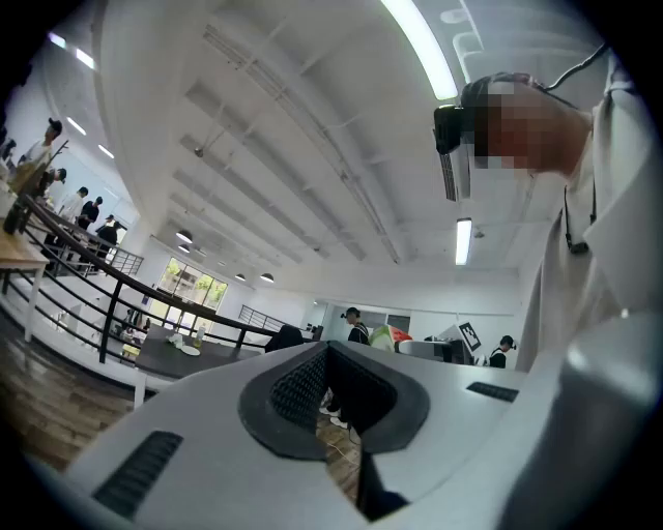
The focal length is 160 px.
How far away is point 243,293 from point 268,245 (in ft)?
11.848

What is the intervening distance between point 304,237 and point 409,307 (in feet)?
11.636

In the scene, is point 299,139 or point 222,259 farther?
point 222,259

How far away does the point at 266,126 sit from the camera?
1902mm

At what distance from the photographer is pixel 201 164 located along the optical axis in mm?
2831

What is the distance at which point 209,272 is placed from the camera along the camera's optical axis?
646.9 cm

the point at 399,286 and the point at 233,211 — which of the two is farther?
the point at 233,211

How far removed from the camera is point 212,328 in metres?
6.394

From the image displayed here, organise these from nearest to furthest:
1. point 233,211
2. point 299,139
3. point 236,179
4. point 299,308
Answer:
point 299,139 → point 236,179 → point 233,211 → point 299,308

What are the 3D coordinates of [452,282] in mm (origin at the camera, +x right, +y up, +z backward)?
(2777, -386, -2965)

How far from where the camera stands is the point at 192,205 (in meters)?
4.234

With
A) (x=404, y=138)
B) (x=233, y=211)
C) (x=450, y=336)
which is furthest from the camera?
(x=233, y=211)

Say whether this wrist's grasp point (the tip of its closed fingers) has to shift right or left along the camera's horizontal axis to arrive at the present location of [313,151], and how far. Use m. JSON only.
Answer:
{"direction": "left", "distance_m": 0.239}

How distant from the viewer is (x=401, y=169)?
1.954 metres

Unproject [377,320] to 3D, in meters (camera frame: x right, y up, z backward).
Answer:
(1.721, -1.930, -5.135)

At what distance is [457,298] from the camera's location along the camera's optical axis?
9.073ft

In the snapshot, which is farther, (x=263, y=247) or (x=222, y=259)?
(x=222, y=259)

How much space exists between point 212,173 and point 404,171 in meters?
4.282

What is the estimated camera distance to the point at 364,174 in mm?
2108

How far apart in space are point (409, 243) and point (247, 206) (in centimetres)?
445.8

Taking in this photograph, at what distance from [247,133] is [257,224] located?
10.293ft

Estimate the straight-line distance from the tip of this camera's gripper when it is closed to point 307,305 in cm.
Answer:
571.7

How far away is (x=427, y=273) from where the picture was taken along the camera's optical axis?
342.6 cm

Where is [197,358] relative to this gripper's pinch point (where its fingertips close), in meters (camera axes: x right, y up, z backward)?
(-0.914, -0.601, -0.694)

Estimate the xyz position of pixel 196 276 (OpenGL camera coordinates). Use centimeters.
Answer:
(-632.0, -58.0, -624.5)

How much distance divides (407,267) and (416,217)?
1.559m

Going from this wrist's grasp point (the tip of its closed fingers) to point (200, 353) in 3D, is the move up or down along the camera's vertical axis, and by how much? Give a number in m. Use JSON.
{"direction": "down", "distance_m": 0.621}
